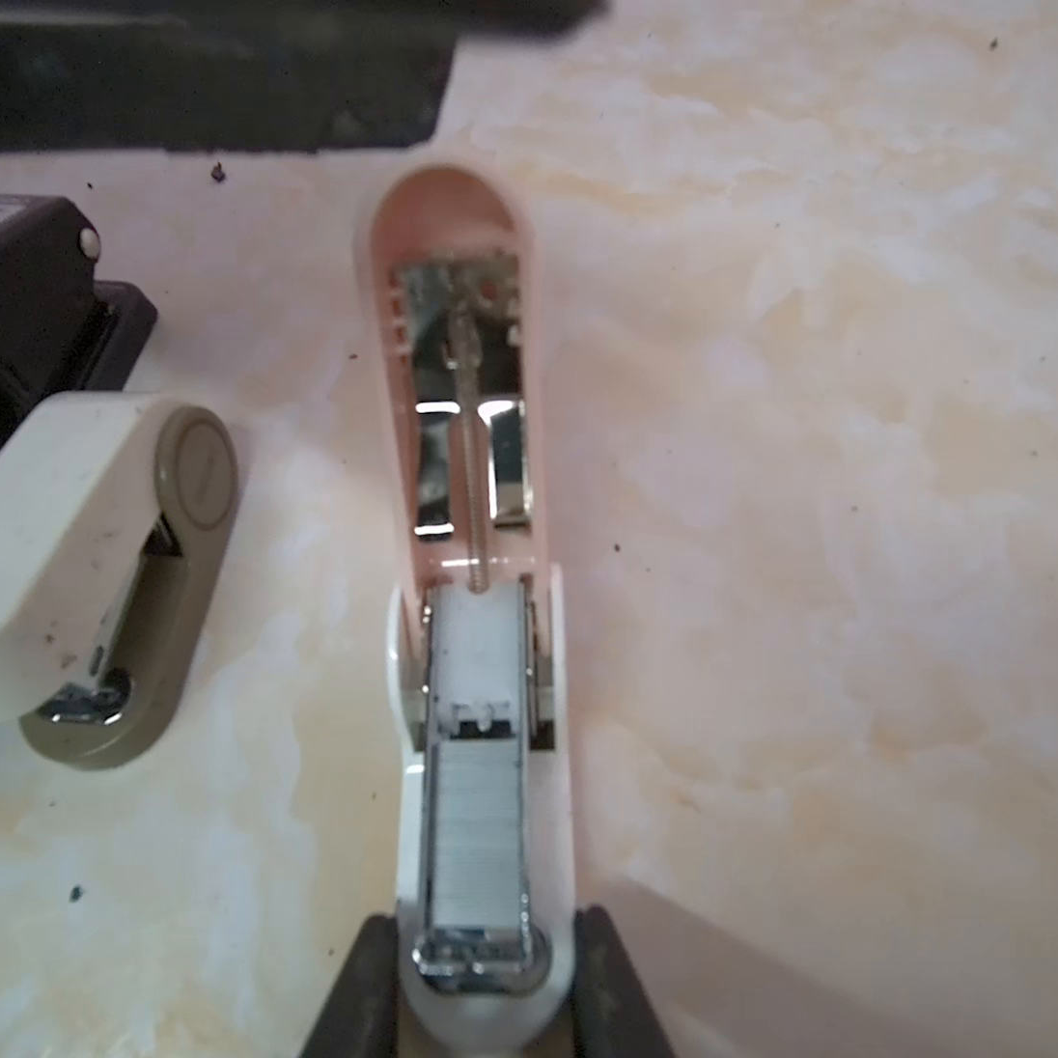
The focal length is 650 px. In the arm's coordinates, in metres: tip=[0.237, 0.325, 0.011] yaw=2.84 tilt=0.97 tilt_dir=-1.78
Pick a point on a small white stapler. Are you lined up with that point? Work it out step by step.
Small white stapler: at (43, 613)
Spot straight below the gripper: (471, 950)
Offset right in the picture ≈ -0.060 m
Offset up in the picture ≈ 0.041 m
Picture right, in the arm's axes = (cos(yaw), sin(yaw)) = (cos(2.84), sin(2.84)) = (-0.955, 0.297)
Picture up, in the arm's axes = (-sin(yaw), cos(yaw)) = (-0.297, -0.955)
Move = offset right × picture right + offset up × picture up = -0.060 × (-0.955, 0.297) + 0.041 × (-0.297, -0.955) = (0.045, -0.057) m
Target = tip + move = (0.237, 0.325) + (0.045, -0.057) = (0.282, 0.268) m
Distance to move = √(0.045² + (-0.057)²) = 0.073 m
Lined up (within 0.02 m)? 0.073 ≥ 0.02, so no
